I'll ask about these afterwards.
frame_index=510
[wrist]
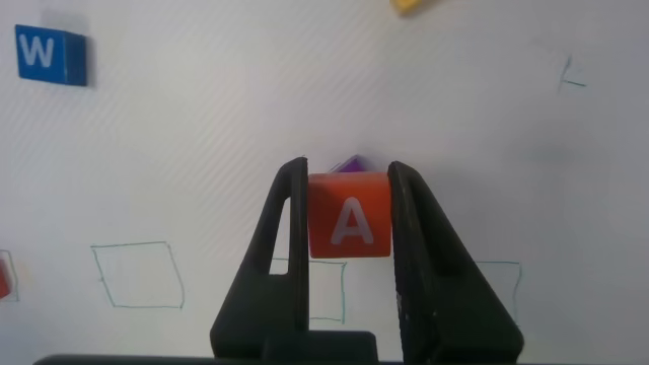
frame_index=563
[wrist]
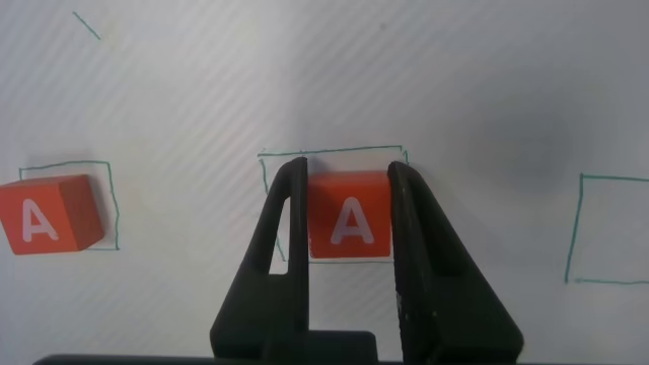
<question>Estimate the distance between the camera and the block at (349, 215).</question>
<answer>0.119 metres</answer>
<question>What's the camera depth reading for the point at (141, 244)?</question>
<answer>0.146 metres</answer>
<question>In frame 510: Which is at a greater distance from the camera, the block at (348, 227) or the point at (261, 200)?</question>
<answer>the point at (261, 200)</answer>
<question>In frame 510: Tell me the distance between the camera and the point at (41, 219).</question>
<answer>0.226 metres</answer>
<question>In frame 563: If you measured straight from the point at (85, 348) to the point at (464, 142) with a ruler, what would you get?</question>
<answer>0.203 metres</answer>
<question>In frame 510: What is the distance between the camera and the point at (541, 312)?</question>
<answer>0.209 metres</answer>
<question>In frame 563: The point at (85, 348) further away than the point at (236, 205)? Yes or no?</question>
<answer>yes</answer>
